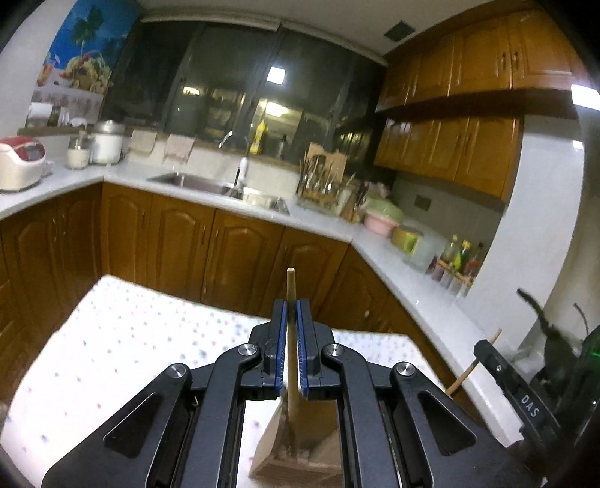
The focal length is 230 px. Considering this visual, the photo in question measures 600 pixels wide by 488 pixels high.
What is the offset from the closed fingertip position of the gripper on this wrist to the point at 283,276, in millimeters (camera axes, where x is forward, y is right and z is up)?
(1115, -30, -125)

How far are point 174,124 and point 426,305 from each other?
1.972 m

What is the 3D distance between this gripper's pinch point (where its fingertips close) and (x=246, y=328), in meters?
0.341

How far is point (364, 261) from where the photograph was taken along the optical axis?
1.019m

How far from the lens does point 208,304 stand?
4.177ft

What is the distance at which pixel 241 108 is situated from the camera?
1508 mm

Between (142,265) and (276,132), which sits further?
(276,132)

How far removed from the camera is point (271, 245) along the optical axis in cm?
117.2

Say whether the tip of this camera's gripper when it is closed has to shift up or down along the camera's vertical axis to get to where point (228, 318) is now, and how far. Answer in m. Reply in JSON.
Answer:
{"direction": "down", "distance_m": 0.111}

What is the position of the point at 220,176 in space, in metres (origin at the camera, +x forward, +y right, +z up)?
(1.515, -0.478, 0.487)

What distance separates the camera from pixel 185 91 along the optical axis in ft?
4.586

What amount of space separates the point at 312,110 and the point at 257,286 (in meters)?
1.357

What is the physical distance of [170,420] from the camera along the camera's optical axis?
0.042m

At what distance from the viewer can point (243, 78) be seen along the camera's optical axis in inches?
55.84

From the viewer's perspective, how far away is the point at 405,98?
111.0cm

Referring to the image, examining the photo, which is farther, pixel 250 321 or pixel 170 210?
pixel 170 210

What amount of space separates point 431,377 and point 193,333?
0.526 m

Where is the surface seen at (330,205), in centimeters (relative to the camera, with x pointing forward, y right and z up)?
(150.2, 27.5, 27.7)

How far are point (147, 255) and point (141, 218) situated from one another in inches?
8.59

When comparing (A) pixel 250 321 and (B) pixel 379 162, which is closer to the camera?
(A) pixel 250 321

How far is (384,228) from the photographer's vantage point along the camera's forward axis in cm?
146.4

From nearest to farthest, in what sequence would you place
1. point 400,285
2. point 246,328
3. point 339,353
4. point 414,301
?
point 339,353
point 246,328
point 414,301
point 400,285

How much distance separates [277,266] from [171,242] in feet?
1.910

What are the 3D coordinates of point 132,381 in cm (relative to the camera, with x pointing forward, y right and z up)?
(23.2, -22.3, -19.2)

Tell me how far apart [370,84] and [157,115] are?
177.9 cm

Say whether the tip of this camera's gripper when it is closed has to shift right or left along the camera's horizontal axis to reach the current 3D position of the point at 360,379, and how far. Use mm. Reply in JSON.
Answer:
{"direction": "right", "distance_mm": 21}

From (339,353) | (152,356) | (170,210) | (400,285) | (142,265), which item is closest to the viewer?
(339,353)
